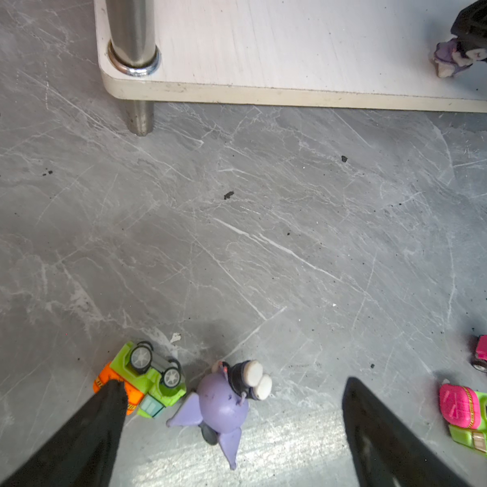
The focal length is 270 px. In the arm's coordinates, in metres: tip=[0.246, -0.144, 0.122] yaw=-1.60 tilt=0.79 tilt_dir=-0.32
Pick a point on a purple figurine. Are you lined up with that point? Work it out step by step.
Purple figurine: pixel (222, 407)
Going straight down, the gripper lands at: (188, 359)
Offset right in the image ≈ 0.018 m
Offset up in the image ≈ -0.022 m
Image right, in the arm's axes = (cos(yaw), sin(yaw)) = (cos(-1.60), sin(-1.60)) = (-0.029, -1.000)
Image up, in the arm's axes = (-sin(yaw), cos(yaw)) = (1.000, -0.029)
Move = offset right * image right + offset up * image up = 0.018 * (-0.029, -1.000) + (-0.022) * (1.000, -0.029) = (-0.023, -0.017) m
Goal = tip + move = (0.246, -0.144) + (-0.023, -0.017) = (0.223, -0.161) m
Distance to move = sqrt((-0.023)^2 + (-0.017)^2) = 0.029 m
Lined up (within 0.02 m)? 0.029 >= 0.02, so no
